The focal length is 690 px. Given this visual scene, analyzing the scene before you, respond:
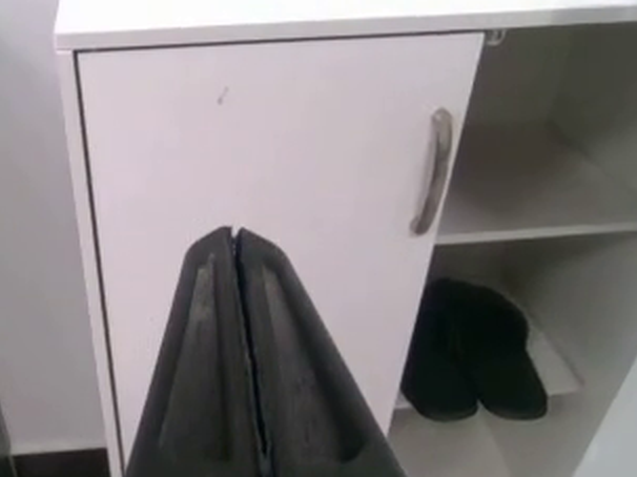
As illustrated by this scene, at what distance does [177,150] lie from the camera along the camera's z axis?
1.295ft

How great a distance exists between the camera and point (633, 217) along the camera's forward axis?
1.967 ft

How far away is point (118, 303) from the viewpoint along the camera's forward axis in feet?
1.46

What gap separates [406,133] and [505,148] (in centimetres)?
28.0

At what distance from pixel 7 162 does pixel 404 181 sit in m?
0.40

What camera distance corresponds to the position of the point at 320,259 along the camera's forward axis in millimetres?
464

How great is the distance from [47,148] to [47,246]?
0.11m

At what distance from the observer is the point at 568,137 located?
71.0 centimetres

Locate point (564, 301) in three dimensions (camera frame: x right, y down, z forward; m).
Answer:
(0.234, 0.063, 0.727)

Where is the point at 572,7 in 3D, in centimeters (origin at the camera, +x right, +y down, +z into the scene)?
(13.4, -12.5, 41.6)

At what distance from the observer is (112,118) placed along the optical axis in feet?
1.23

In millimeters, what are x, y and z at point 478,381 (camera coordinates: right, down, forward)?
(144, 134, 673)

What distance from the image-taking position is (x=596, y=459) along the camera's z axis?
2.215 feet

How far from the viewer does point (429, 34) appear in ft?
1.31

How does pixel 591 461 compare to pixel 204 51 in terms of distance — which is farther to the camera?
pixel 591 461

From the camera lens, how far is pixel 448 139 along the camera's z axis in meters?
0.44

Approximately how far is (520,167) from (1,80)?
1.545 feet

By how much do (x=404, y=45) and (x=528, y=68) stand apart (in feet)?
1.15

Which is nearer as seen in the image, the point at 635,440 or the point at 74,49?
the point at 74,49

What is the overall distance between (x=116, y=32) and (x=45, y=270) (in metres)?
0.43

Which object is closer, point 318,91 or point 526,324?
point 318,91
